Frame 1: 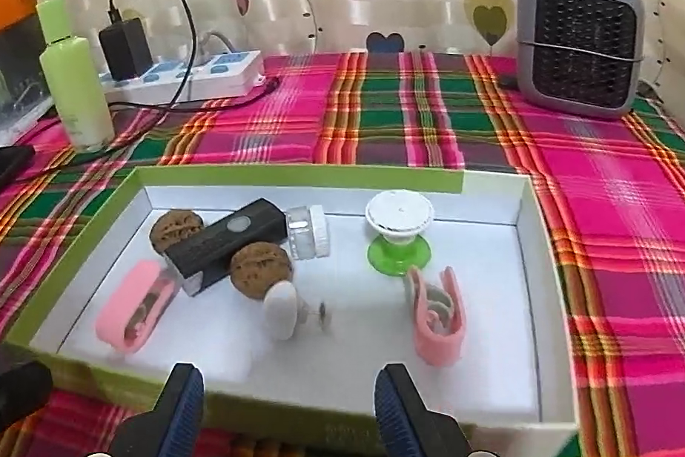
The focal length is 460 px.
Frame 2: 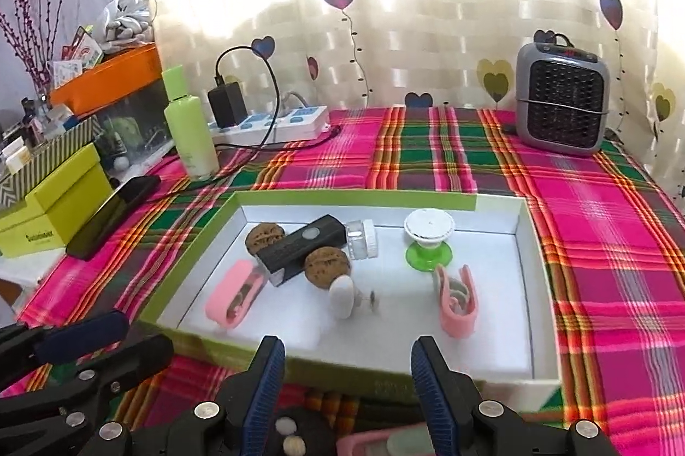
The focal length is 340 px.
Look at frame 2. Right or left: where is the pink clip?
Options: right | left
left
